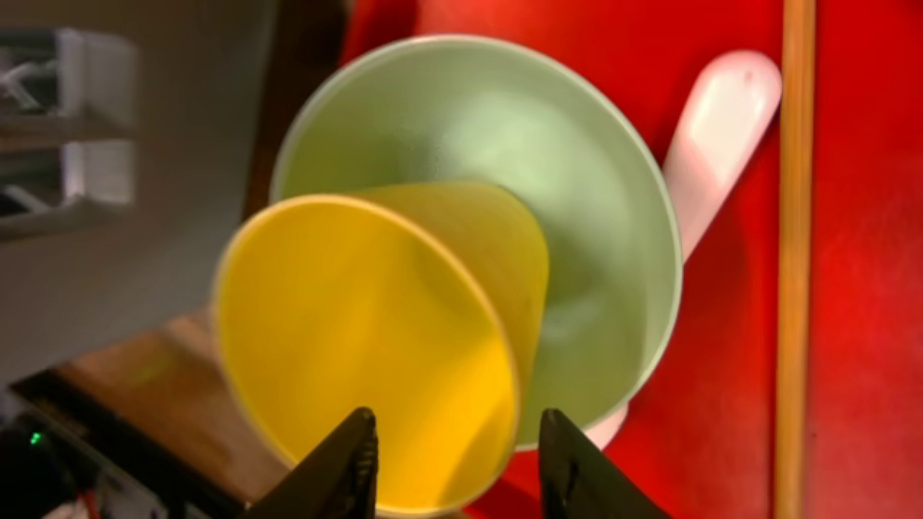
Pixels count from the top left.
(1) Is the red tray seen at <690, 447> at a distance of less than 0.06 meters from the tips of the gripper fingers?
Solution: No
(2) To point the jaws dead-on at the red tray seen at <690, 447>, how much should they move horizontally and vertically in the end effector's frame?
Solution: Right 0.086 meters and down 0.064 meters
